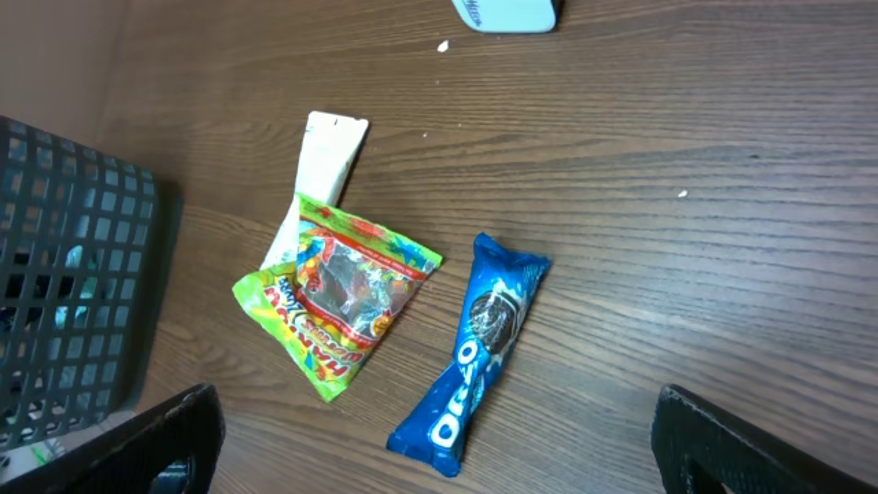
Rejecting the object shown higher in the frame, which of the white tube or the blue Oreo pack would be chosen? The blue Oreo pack
If the items were numbered upward starting from the bottom of the picture, which of the blue Oreo pack or the white tube gets the smaller number? The blue Oreo pack
